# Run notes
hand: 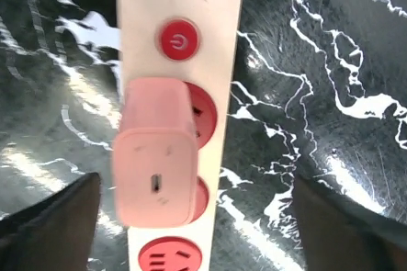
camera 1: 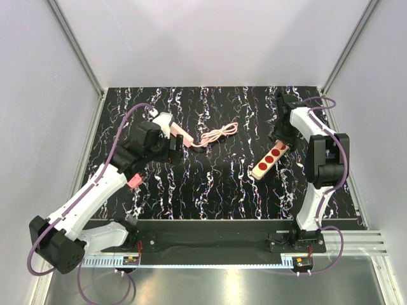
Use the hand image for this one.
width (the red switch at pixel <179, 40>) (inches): 0.6
